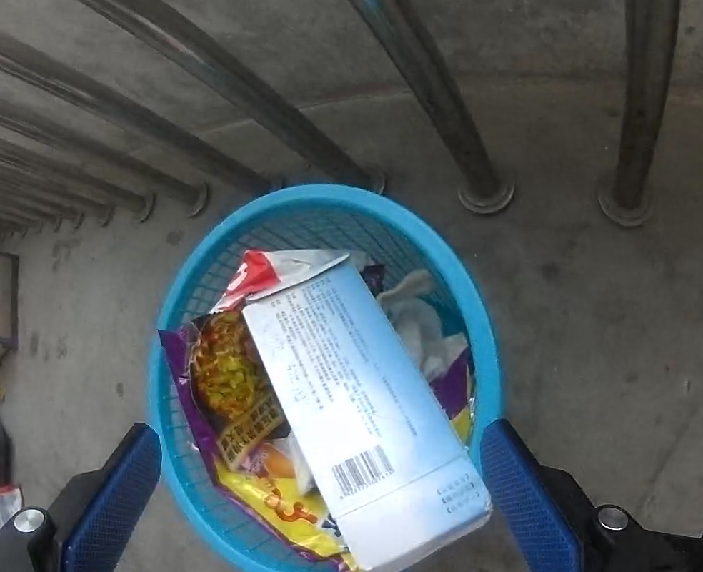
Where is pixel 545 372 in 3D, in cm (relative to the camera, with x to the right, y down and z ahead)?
(17.4, 7.5, 35.9)

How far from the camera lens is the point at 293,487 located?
21.1 centimetres

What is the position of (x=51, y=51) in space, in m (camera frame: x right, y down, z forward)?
(-0.368, -0.302, 0.394)

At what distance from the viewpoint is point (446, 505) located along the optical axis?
0.163 metres

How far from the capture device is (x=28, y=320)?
2.906 feet

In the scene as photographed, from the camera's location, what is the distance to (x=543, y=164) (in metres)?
0.397

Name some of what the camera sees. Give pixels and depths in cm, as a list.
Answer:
- box (358, 408): 19.4 cm
- bin (160, 385): 28.4 cm

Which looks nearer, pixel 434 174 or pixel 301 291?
pixel 301 291

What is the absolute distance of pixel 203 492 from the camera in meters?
0.259

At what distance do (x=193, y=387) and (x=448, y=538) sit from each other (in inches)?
6.05

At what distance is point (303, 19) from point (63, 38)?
0.295 meters

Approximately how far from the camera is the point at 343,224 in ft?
0.859

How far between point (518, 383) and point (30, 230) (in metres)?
1.252

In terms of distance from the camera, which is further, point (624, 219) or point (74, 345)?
point (74, 345)

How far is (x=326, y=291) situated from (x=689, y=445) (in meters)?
0.345

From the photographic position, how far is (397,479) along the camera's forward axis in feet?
0.570

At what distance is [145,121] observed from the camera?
0.368 meters

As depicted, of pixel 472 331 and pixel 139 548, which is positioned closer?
pixel 472 331
